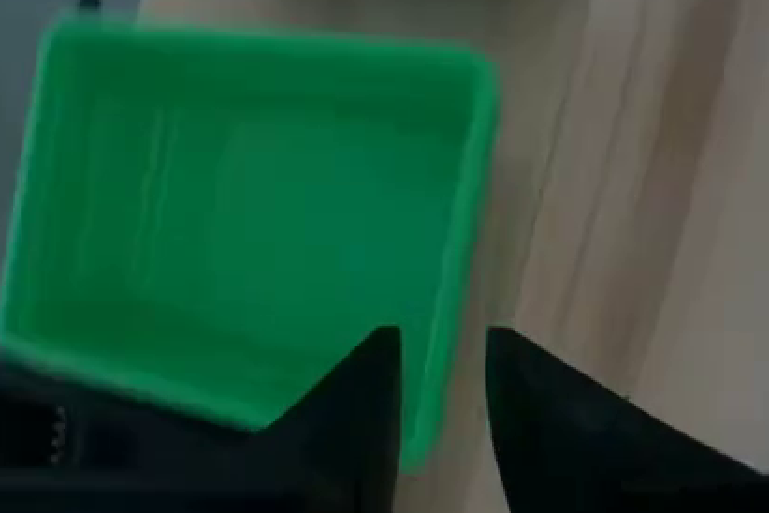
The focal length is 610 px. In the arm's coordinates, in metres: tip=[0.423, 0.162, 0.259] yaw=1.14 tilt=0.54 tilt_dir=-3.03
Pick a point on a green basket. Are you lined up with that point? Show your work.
Green basket: pixel (255, 165)
Going straight down, the gripper lands at: (549, 331)
Error right in the picture ≈ -0.098 m
Error up in the picture ≈ 0.066 m
Picture right, in the arm's axes = (cos(yaw), sin(yaw)) = (cos(1.14), sin(1.14)) = (0.418, 0.909)
Picture up, in the arm's axes = (-sin(yaw), cos(yaw)) = (-0.909, 0.418)
Move = error right × picture right + error up × picture up = -0.098 × (0.418, 0.909) + 0.066 × (-0.909, 0.418) = (-0.101, -0.061) m
New position = tip + move = (0.423, 0.162) + (-0.101, -0.061) = (0.322, 0.101) m
Length of the move = √((-0.101)² + (-0.061)²) = 0.118 m
Lined up (within 0.02 m)? 0.118 ≥ 0.02, so no
